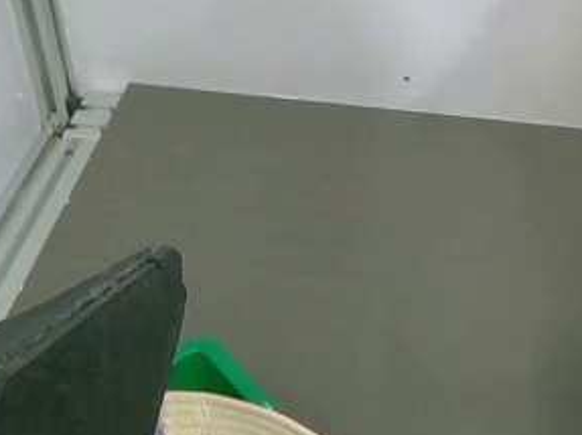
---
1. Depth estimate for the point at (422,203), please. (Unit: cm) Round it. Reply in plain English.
69 centimetres.
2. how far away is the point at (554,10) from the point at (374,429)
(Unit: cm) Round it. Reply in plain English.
About 40 centimetres, straight-line.
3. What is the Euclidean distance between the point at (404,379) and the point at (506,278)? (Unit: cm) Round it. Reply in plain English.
Looks like 13 centimetres.
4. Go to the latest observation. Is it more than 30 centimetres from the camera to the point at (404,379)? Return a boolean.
true
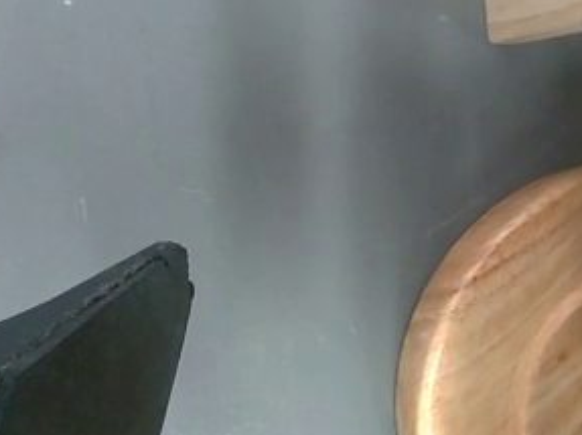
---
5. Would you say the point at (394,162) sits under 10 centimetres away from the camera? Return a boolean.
false
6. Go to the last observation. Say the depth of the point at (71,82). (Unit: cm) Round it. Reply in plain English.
That's 22 centimetres.
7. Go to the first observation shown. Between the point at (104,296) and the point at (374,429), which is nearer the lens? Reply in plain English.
The point at (104,296).
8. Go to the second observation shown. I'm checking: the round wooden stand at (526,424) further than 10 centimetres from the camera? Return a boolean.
true
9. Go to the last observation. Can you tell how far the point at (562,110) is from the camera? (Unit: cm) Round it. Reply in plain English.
Its depth is about 25 centimetres.
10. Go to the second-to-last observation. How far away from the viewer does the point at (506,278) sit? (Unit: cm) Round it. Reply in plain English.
Roughly 63 centimetres.
